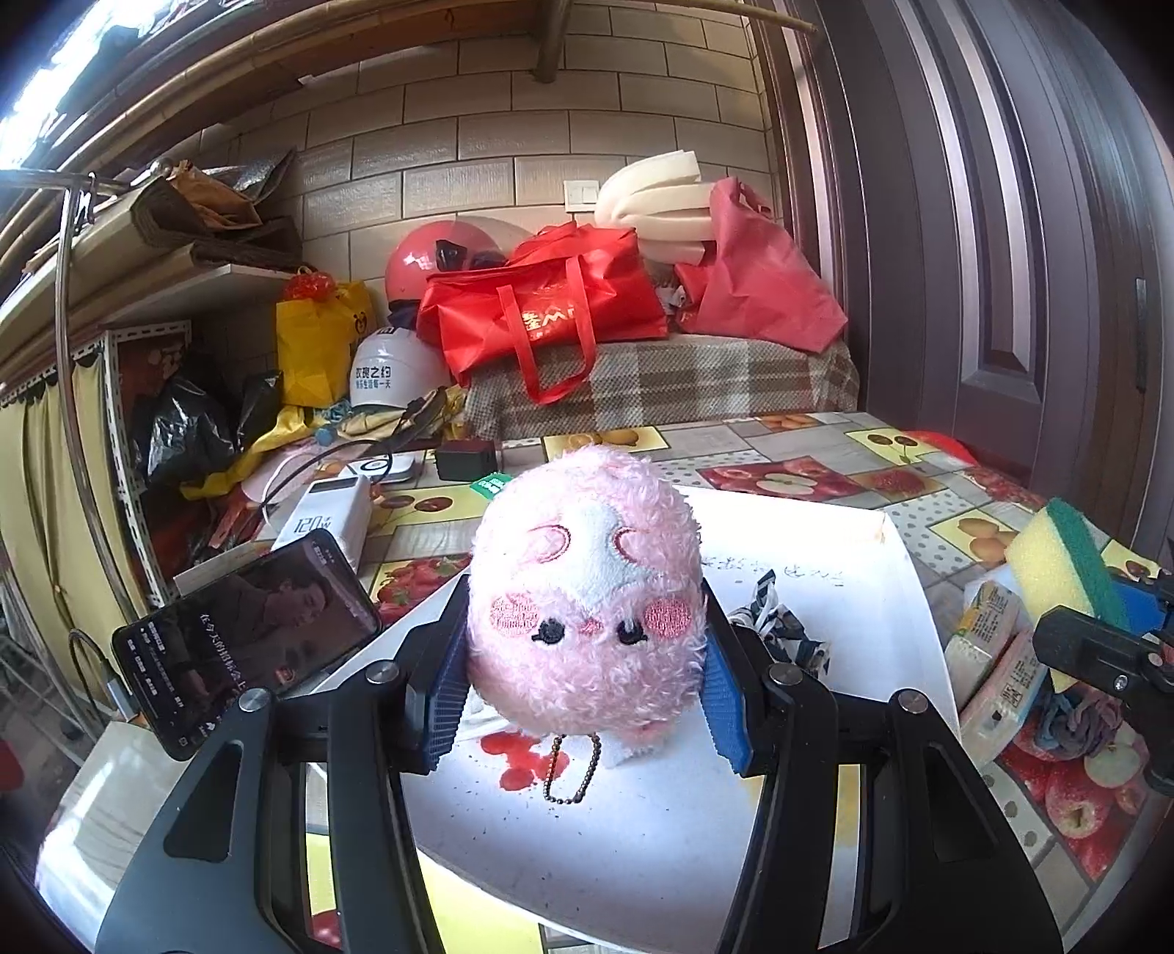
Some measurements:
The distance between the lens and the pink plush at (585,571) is 3.6 in.
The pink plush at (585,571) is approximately 2.0 in in width.
